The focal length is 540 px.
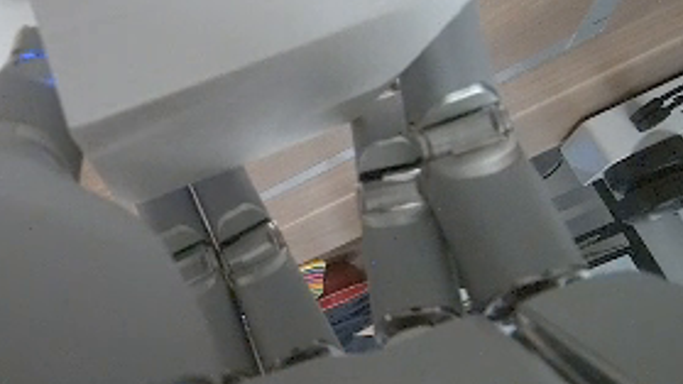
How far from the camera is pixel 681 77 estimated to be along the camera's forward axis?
0.608m

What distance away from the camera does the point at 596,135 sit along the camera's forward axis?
23.82 inches

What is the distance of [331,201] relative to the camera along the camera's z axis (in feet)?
1.580

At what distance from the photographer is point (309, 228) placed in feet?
1.732

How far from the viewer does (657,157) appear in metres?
0.589

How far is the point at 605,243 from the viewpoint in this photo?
223.7 cm

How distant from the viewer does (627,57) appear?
49.9 cm

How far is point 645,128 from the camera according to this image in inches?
23.26

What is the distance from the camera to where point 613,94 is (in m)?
0.576
